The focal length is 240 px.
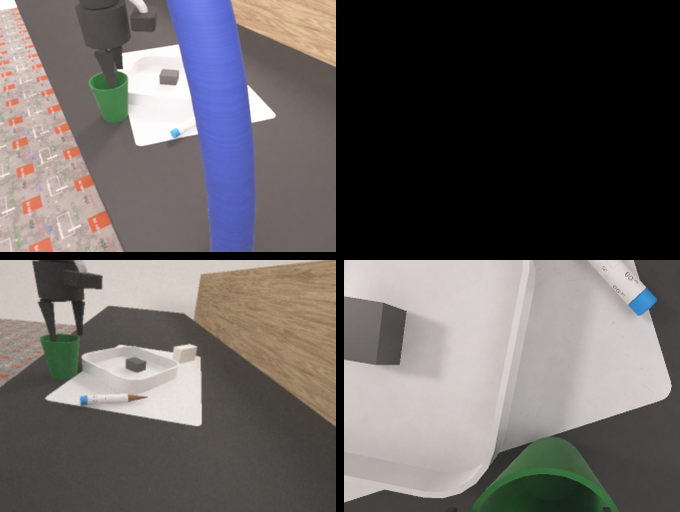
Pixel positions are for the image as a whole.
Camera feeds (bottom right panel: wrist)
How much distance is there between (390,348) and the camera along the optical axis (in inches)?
7.78

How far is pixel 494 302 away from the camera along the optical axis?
19.2 centimetres

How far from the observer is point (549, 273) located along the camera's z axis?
0.604 ft

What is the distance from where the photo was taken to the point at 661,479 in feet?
0.59

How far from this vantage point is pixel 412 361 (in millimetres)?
209

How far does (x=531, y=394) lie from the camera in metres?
0.20

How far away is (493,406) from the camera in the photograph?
0.20m

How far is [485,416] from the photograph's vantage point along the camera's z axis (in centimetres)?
20.1

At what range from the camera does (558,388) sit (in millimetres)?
190
